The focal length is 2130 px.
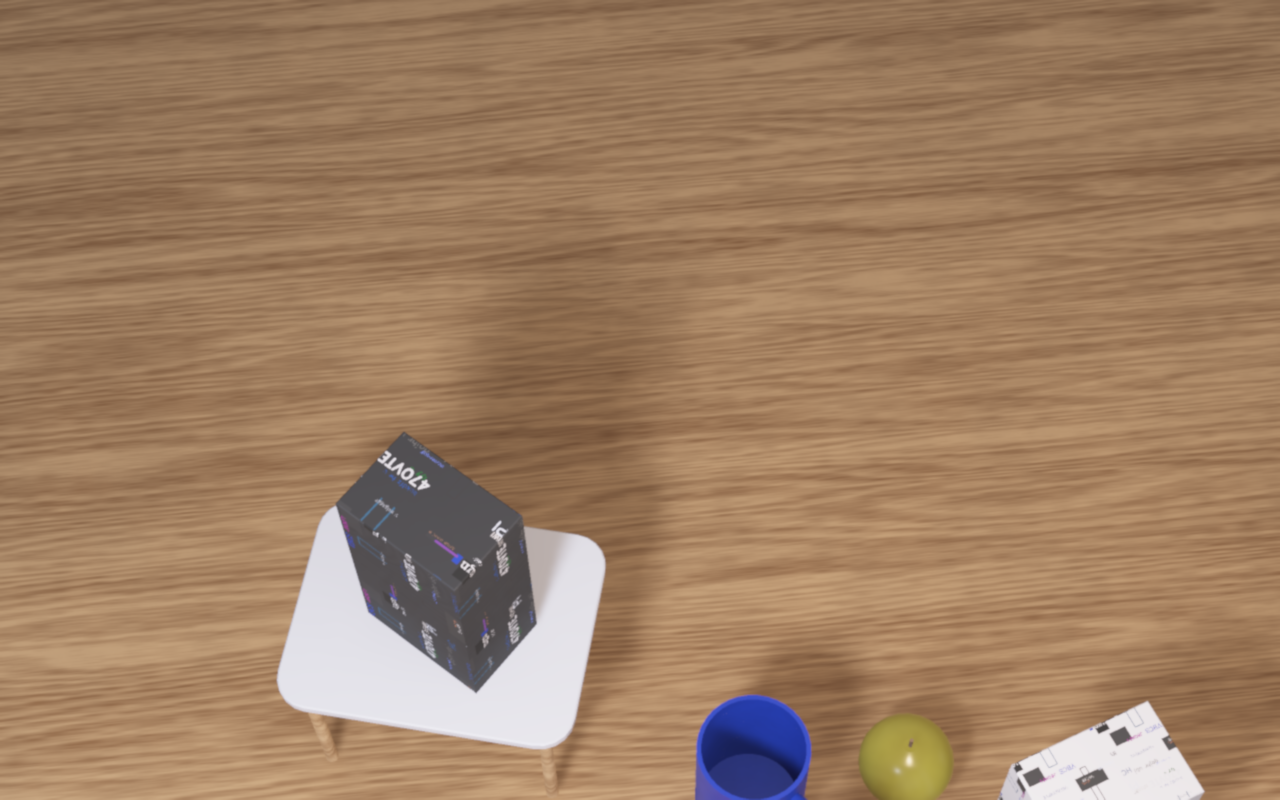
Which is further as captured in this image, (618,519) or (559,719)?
(618,519)

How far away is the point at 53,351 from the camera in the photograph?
65.67 inches

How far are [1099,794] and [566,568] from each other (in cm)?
37.4

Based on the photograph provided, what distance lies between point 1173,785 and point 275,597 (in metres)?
0.653

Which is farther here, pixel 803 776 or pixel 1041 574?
pixel 1041 574

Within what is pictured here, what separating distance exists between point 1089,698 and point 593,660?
35.4cm

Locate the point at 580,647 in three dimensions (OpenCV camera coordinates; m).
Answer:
(-0.039, 0.162, 1.397)

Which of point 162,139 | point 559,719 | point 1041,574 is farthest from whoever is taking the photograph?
point 162,139

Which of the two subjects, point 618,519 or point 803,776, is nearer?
point 803,776

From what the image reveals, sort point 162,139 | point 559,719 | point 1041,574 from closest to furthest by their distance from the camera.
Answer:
1. point 559,719
2. point 1041,574
3. point 162,139

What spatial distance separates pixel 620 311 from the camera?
168.0cm

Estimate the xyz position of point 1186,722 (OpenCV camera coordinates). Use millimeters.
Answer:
(386, 228, 1505)

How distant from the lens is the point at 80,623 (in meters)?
1.553

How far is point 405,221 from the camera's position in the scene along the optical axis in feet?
5.658

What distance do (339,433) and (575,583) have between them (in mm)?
296

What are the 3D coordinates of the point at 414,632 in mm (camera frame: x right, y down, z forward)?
(-145, 149, 1370)

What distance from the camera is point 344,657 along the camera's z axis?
4.578ft

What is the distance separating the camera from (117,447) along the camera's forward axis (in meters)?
1.625

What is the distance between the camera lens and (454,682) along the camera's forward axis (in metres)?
1.386

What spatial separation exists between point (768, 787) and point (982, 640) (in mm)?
193

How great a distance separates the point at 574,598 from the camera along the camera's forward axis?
1414mm

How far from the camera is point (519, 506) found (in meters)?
1.596

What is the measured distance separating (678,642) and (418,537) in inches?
13.23
